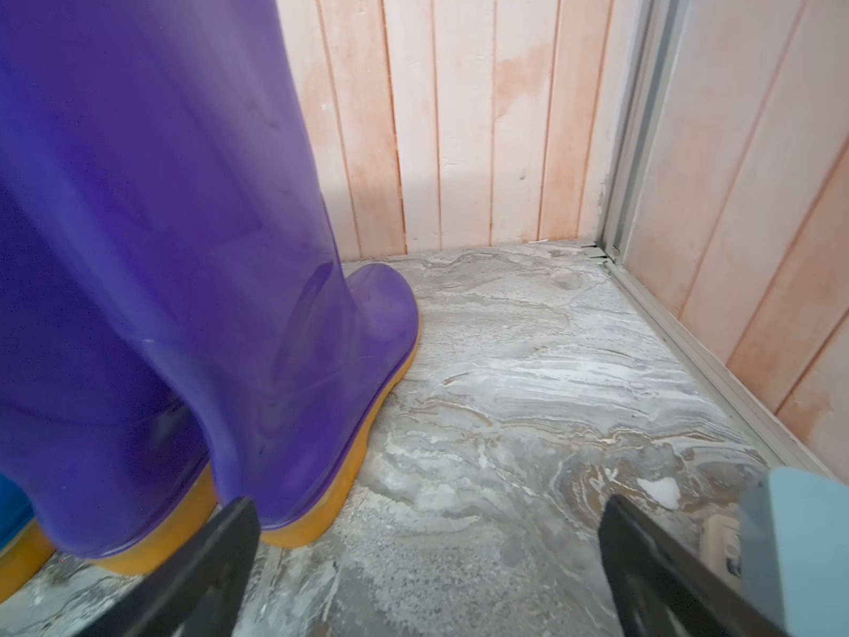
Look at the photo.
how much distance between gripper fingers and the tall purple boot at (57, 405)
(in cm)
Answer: Approx. 16.6 cm
